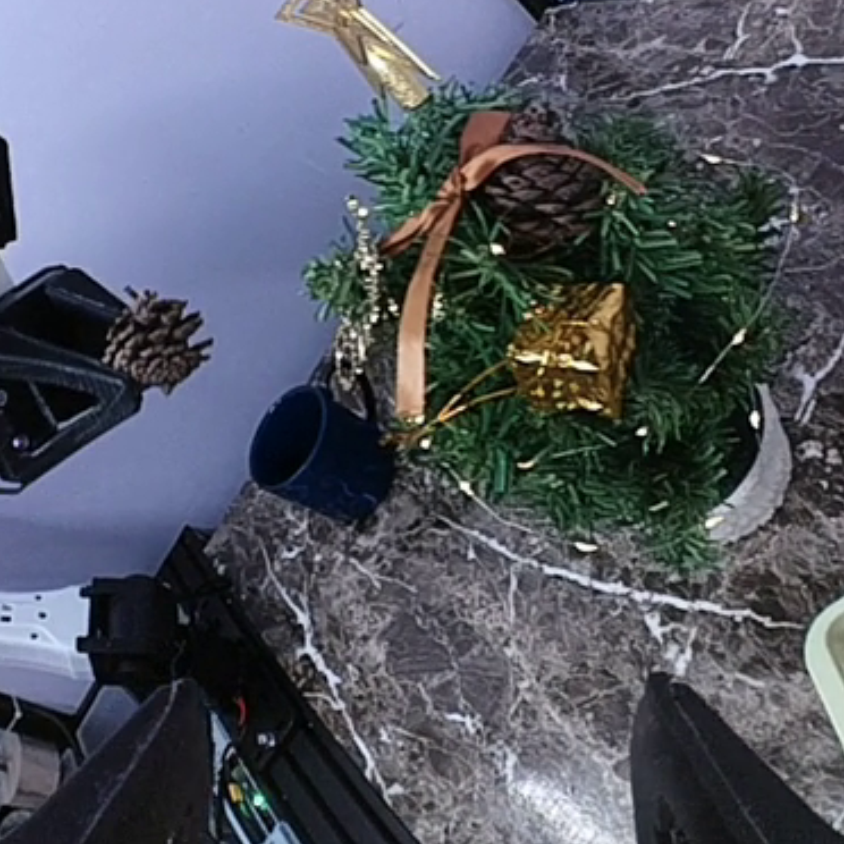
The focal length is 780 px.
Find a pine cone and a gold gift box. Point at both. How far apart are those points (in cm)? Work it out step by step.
Pine cone: at (543, 196), depth ≈ 23.4 cm
Gold gift box: at (570, 348), depth ≈ 22.6 cm
Difference in the image plane ≈ 4.7 cm
Depth difference = 23.4 - 22.6 = 0.8 cm
Total distance = √(difference in the image plane² + depth difference²) = √(4.7² + 0.8²) = 4.8 cm
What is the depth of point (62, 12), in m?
0.61
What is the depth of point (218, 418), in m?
0.79
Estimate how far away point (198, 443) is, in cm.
78.2
